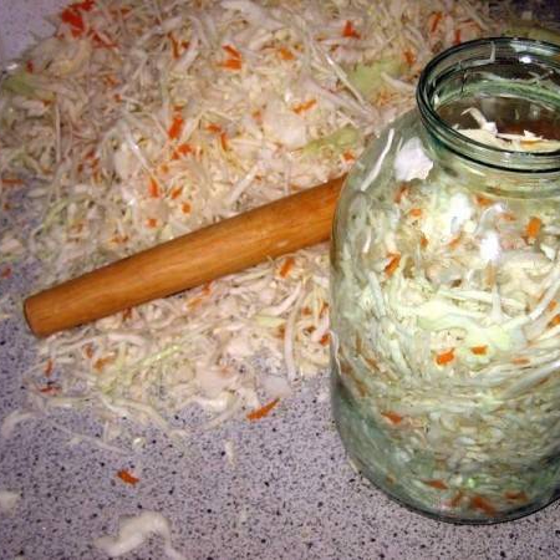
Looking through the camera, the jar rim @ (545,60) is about 20.5 inches away.
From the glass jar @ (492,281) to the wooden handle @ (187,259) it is 8.5 inches.
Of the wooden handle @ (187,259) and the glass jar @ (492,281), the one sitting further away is the wooden handle.
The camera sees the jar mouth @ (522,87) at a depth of 21.2 inches.
